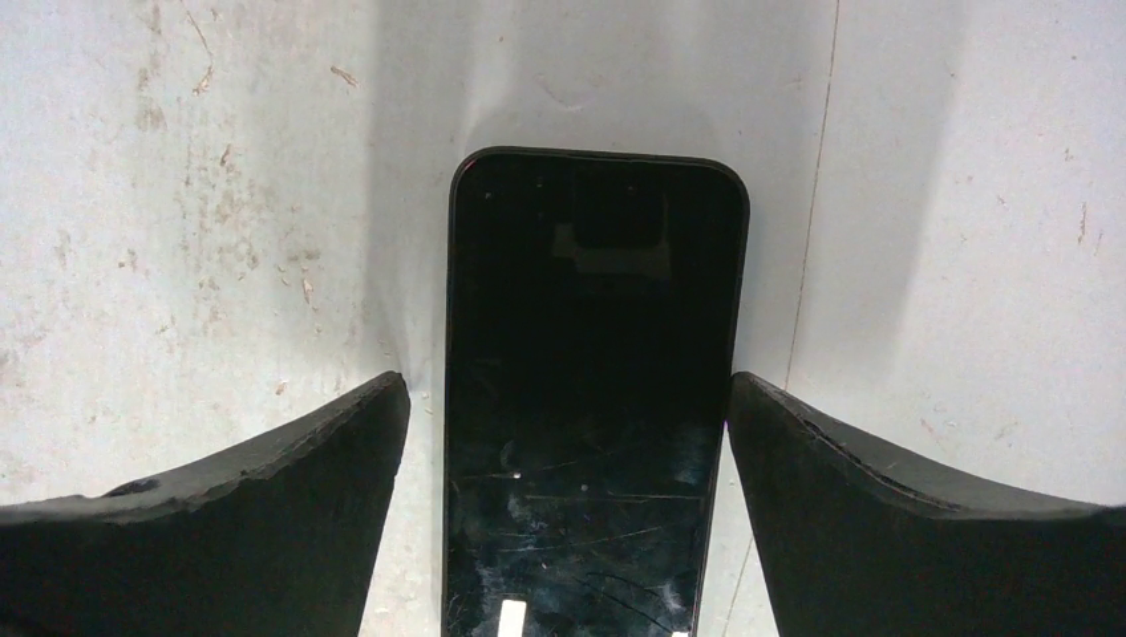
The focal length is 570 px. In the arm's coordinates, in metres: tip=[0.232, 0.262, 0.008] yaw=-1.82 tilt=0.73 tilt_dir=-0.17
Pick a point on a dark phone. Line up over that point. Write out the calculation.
Dark phone: pixel (594, 333)
Spot straight below the gripper: (565, 388)
Offset right in the image ≈ 0.007 m
Offset up in the image ≈ 0.015 m
Image right, in the arm's axes = (cos(yaw), sin(yaw)) = (cos(-1.82), sin(-1.82)) = (-0.247, -0.969)
Image up, in the arm's axes = (-sin(yaw), cos(yaw)) = (0.969, -0.247)
Move = offset right × image right + offset up × image up = 0.007 × (-0.247, -0.969) + 0.015 × (0.969, -0.247) = (0.013, -0.010) m
New position = tip + move = (0.232, 0.262) + (0.013, -0.010) = (0.245, 0.252) m
Distance to move = √(0.013² + (-0.010)²) = 0.016 m
Lined up before the move (within 0.02 m)? 0.016 < 0.02, so yes
